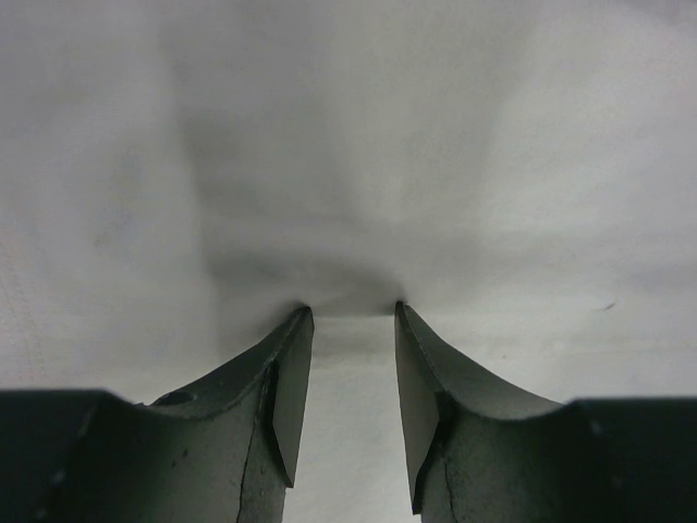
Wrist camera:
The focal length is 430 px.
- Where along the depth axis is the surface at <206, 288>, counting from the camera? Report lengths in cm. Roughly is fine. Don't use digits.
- fourteen centimetres
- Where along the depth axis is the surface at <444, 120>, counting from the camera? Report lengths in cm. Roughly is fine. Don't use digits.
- thirteen centimetres
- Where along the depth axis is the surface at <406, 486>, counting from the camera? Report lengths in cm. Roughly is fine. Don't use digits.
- twenty-three centimetres
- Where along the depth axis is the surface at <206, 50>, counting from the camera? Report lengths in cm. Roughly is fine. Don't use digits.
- ten centimetres
